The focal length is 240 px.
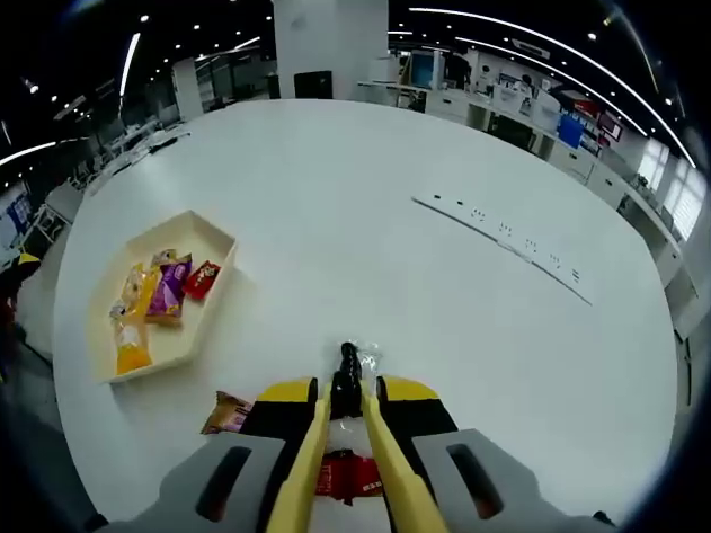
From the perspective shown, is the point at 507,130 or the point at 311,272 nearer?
the point at 311,272

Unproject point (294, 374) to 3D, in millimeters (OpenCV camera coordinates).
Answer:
(-44, 79, 157)

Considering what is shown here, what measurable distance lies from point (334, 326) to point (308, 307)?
0.03 metres

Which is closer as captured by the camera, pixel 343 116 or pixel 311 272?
pixel 311 272

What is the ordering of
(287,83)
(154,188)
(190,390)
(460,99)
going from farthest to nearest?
(287,83), (460,99), (154,188), (190,390)

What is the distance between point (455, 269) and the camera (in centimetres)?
22.5

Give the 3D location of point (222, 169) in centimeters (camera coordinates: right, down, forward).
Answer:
(-26.4, -19.7, 39.6)

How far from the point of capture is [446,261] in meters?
0.23

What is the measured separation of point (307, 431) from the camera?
6.1 cm

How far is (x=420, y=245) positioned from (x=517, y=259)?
12.6 cm

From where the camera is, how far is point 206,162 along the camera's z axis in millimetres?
434

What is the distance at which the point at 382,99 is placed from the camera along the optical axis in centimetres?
239.7

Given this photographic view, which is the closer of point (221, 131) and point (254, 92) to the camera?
point (221, 131)

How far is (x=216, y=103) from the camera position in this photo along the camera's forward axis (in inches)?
160.84

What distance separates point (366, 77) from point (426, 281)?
2867 mm

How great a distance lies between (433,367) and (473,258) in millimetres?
133

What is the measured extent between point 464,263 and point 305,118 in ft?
2.18

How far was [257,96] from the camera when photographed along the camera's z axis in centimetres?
427.7

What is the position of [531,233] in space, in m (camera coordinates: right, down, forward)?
(0.252, -0.049, 0.271)

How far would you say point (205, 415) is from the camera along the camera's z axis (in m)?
0.13

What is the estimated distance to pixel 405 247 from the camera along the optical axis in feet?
0.81

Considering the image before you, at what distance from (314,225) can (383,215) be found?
0.08 m

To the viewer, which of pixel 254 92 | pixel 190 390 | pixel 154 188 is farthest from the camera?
pixel 254 92
